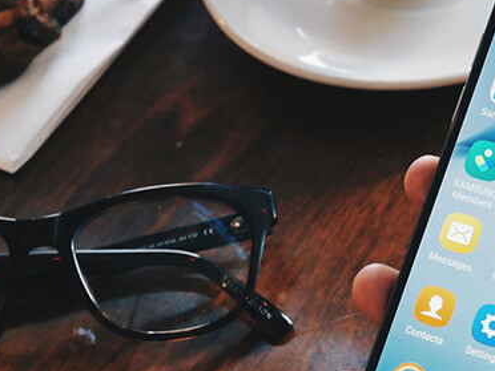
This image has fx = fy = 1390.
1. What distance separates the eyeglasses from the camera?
Around 423 millimeters.
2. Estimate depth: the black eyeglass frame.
About 417 millimeters.
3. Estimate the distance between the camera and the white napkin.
It's about 471 millimeters away.
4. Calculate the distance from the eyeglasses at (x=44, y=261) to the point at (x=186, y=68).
roughly 89 millimeters
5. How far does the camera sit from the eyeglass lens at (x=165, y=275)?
The eyeglass lens at (x=165, y=275) sits about 424 millimeters away.
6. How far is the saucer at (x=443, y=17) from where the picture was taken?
463 millimeters.
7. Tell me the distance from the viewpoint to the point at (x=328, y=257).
Somewhere near 419 millimeters.
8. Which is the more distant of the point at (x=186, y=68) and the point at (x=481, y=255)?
It's the point at (x=186, y=68).
